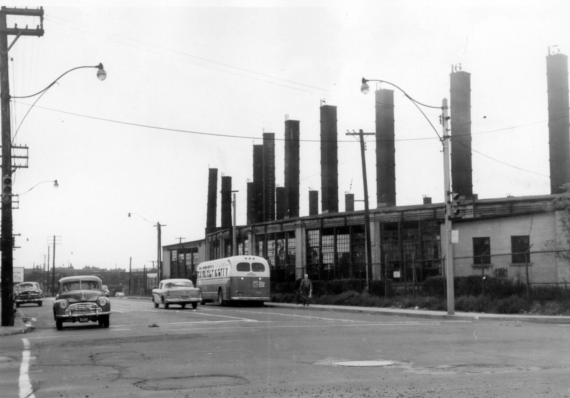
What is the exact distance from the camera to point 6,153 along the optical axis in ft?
77.8

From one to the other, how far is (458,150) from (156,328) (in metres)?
38.0

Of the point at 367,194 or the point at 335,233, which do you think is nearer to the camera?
the point at 367,194

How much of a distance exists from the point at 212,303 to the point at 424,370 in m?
38.6

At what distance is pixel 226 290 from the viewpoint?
41625 mm

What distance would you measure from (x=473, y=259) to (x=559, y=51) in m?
23.2

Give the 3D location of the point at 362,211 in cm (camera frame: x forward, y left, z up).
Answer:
(5131, -596, -96)

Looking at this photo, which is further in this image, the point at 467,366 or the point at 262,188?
the point at 262,188

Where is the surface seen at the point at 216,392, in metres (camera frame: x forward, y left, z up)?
(8.60, 0.89, -2.51)

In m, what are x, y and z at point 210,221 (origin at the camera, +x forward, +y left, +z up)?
(76.75, 8.57, -2.58)

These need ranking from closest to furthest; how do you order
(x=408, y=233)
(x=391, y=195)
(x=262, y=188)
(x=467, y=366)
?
(x=467, y=366), (x=408, y=233), (x=391, y=195), (x=262, y=188)

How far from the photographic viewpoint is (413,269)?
108ft

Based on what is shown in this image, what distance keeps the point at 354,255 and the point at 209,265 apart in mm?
11859

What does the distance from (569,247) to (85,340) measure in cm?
2403

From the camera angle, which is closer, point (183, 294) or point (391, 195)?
point (183, 294)

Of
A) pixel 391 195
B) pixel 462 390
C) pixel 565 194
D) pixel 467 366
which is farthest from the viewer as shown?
pixel 391 195

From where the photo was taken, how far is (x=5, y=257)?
77.4 feet

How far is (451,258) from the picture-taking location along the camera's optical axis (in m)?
26.1

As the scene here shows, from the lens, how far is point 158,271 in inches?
2965

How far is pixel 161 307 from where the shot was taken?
42.8m

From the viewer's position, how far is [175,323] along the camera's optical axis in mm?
23484

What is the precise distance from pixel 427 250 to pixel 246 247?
73.7 ft

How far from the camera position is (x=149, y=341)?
16.3 meters
